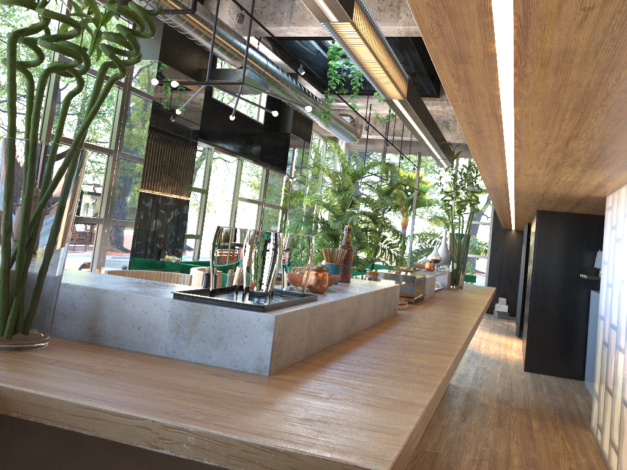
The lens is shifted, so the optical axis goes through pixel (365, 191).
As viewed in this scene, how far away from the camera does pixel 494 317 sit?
12.1m

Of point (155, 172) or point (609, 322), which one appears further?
point (155, 172)

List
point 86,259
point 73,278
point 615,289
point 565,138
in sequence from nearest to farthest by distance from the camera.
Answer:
1. point 73,278
2. point 565,138
3. point 615,289
4. point 86,259

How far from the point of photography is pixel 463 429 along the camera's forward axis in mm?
4332

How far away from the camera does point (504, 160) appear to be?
355 cm

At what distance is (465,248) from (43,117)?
4413 mm

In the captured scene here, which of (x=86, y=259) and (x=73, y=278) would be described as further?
(x=86, y=259)

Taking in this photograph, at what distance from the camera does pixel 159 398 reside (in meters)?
1.10

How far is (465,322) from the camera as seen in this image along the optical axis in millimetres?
2757

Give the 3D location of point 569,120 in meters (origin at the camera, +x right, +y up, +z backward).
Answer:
(0.90, 0.31, -2.39)

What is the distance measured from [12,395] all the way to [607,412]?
4055 millimetres

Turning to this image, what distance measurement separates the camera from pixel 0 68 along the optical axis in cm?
502

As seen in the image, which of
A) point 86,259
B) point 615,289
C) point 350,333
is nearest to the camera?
point 350,333

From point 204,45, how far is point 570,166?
4.67 meters

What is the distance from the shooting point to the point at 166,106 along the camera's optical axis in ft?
21.9

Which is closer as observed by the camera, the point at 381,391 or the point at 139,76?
the point at 381,391

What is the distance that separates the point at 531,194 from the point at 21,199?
468 cm

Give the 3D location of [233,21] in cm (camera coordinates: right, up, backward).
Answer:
(-173, 223, -710)

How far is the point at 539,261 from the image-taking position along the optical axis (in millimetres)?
6870

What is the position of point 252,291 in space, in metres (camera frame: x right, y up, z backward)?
(-0.30, -0.27, -1.45)

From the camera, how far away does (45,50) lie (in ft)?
17.9

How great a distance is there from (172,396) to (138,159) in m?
5.78

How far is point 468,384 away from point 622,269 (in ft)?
8.37
